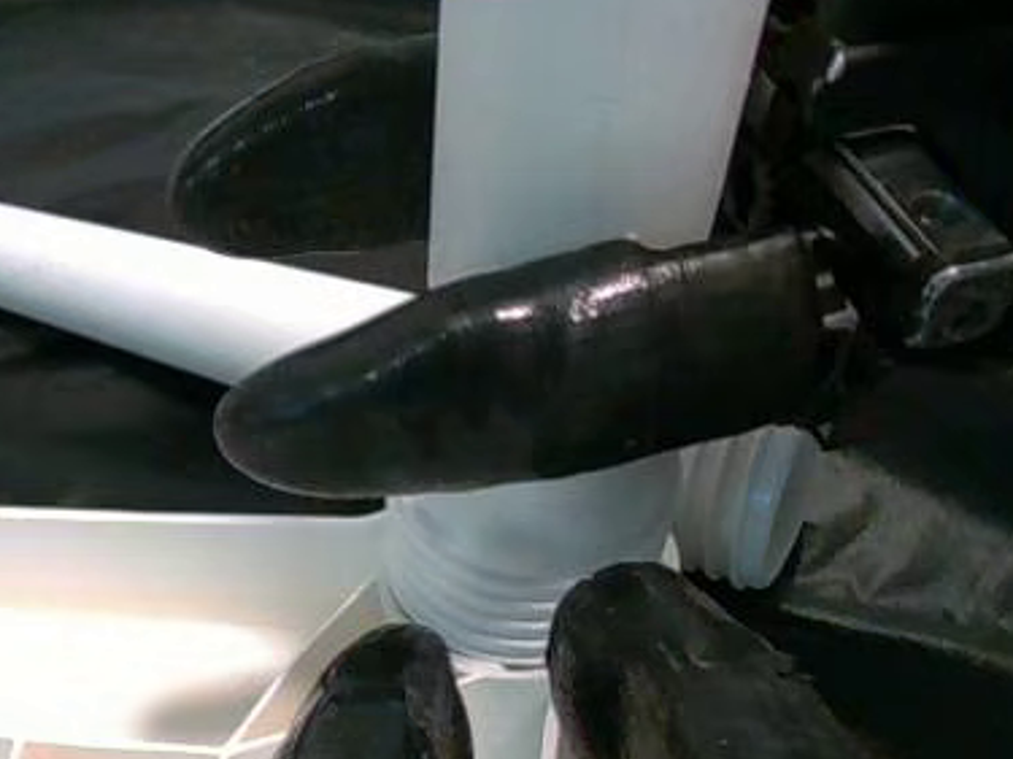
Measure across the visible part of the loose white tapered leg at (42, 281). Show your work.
Actual size ≈ 3.0 cm
Opposite edges: (34, 319), (57, 216)
Apparent size = √((57 − 34)² + (319 − 216)²) = 106 px
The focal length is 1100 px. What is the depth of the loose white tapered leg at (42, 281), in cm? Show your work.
Distance = focal length × actual size ÷ apparent size = 1100 × 3.0 ÷ 106 = 31.1 cm
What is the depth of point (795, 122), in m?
0.14
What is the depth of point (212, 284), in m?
0.28
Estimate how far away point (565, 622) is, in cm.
9.9
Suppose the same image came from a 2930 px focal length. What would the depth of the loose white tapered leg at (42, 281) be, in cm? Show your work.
Distance = focal length × actual size ÷ apparent size = 2930 × 3.0 ÷ 106 = 82.9 cm
